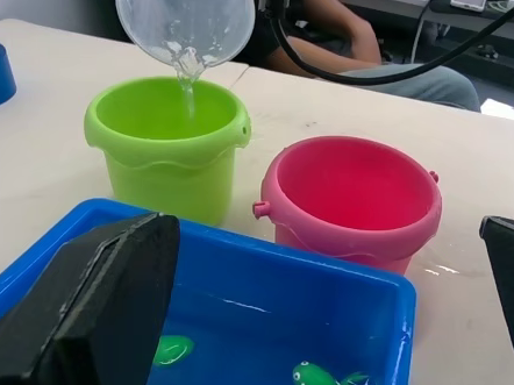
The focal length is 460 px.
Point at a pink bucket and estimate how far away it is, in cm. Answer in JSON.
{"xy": [347, 198], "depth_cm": 33.3}
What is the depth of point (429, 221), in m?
0.26
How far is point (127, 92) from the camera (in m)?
0.33
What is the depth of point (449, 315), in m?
0.31
